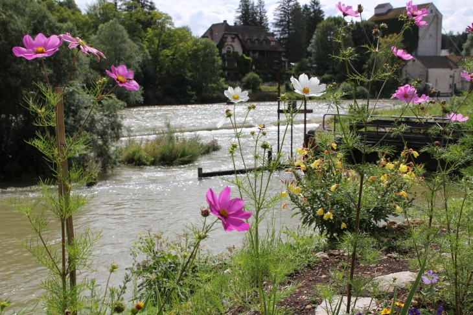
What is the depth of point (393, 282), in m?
2.689
